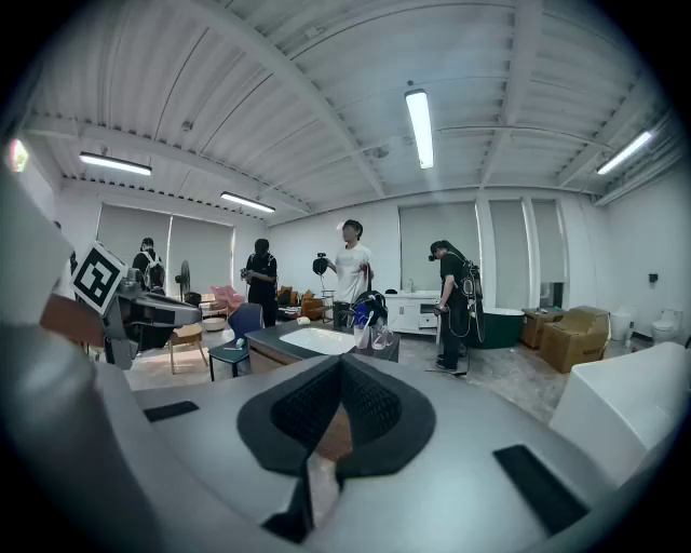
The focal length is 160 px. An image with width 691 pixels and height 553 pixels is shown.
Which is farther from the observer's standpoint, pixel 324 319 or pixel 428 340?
pixel 324 319

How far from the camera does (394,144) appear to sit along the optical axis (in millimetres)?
1519

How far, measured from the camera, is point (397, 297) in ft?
8.574

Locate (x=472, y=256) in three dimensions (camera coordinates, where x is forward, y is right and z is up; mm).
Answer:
(2571, 2400, 311)

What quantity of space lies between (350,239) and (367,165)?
1.429 m

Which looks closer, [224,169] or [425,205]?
[224,169]

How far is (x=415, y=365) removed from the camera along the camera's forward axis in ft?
5.708

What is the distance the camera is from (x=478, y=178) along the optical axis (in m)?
2.201

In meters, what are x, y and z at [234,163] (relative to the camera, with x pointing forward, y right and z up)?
(2.048, -1.752, 1.769)

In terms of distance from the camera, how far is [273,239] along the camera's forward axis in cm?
486.7

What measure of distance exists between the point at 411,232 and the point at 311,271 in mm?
2552

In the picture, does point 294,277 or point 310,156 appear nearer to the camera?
point 310,156

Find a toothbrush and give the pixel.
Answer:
(367, 323)

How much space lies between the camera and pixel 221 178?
2100 mm

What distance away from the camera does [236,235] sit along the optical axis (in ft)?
13.642

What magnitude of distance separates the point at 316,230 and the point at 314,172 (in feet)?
5.502

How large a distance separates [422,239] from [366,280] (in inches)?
82.44

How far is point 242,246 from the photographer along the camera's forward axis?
432.8cm
